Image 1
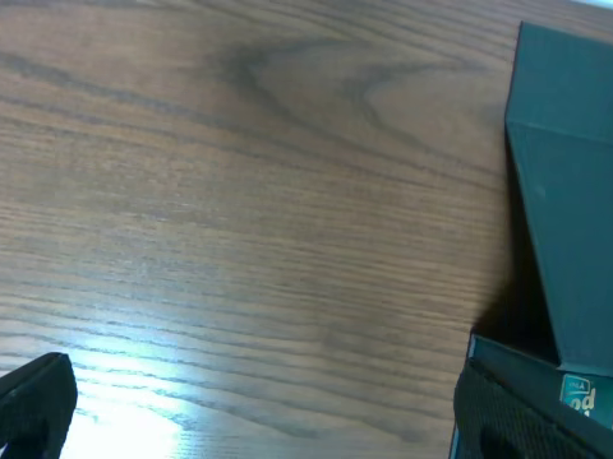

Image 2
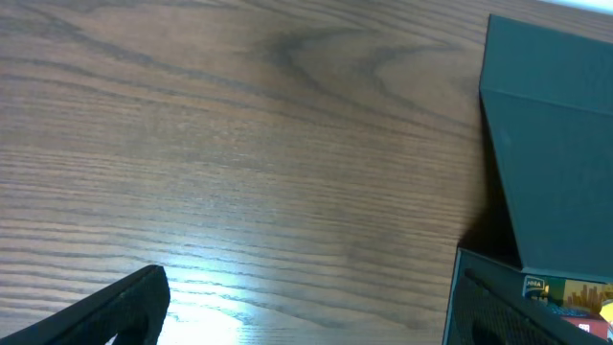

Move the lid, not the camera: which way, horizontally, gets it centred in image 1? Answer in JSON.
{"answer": "left"}
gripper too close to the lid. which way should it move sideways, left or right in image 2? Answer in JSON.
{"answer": "left"}
